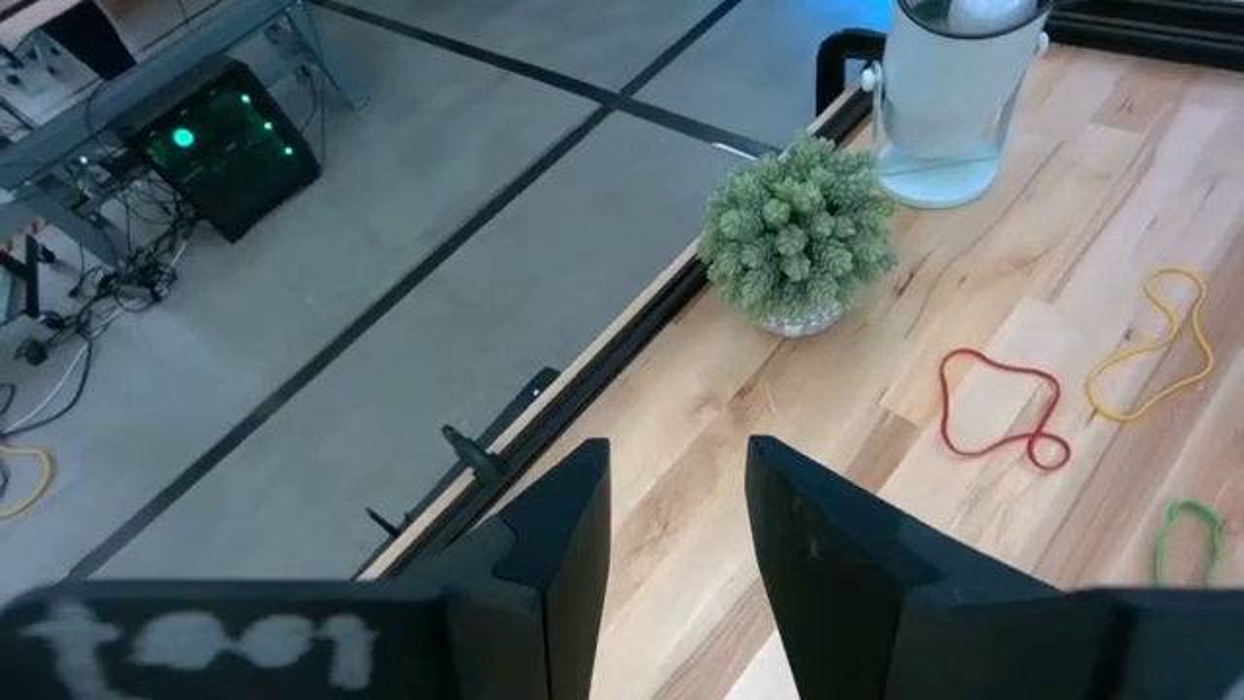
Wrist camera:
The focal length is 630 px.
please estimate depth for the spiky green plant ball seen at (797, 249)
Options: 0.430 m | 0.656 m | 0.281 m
0.430 m
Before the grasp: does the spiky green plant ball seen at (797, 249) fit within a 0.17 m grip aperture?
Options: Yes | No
Yes
